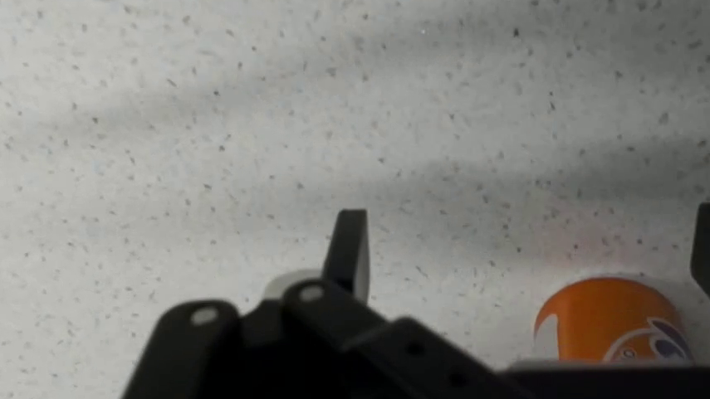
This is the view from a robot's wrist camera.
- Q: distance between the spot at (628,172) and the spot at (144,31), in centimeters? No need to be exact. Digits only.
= 17
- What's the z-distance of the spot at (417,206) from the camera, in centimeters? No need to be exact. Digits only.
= 22
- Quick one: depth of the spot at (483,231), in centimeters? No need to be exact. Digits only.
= 22
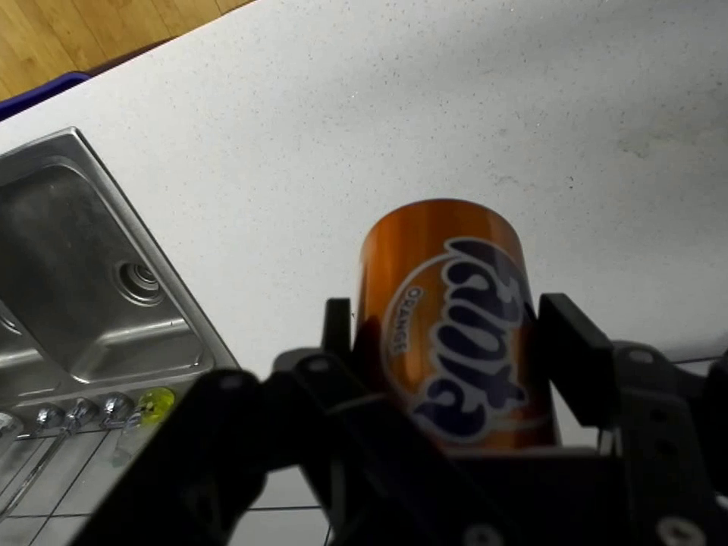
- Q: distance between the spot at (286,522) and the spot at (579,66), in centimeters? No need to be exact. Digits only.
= 68
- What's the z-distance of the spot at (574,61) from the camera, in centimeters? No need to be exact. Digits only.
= 57
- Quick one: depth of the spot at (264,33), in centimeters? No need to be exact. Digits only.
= 62
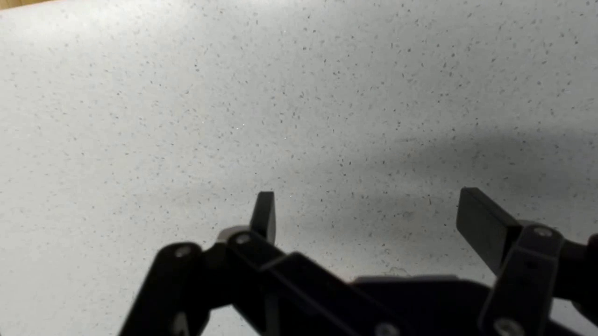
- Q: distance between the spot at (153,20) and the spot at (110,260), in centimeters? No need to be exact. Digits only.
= 25
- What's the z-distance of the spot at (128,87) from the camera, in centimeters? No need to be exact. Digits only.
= 32
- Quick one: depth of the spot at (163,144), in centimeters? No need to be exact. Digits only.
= 33
